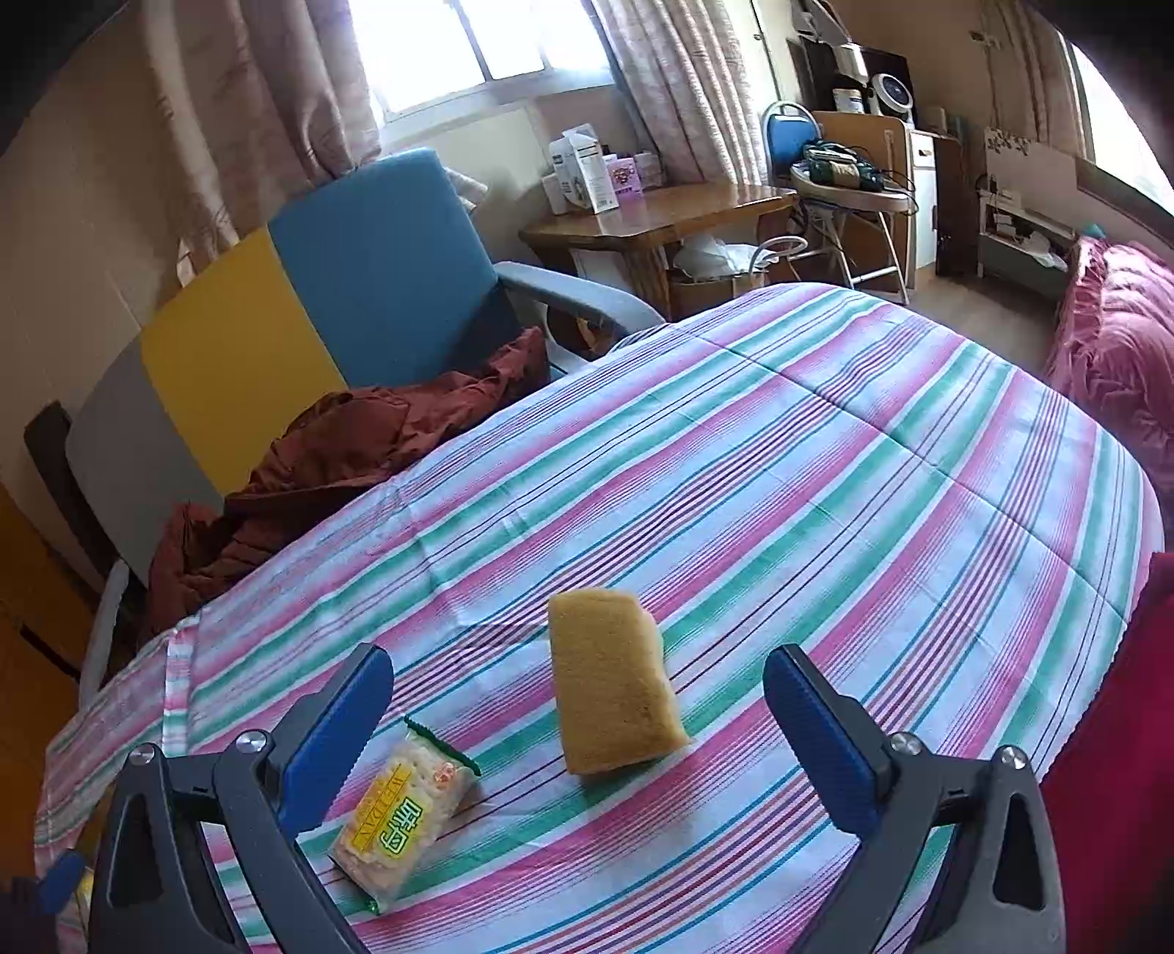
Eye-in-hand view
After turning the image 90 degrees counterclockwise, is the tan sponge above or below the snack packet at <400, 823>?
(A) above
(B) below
A
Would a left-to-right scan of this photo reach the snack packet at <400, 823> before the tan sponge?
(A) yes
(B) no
A
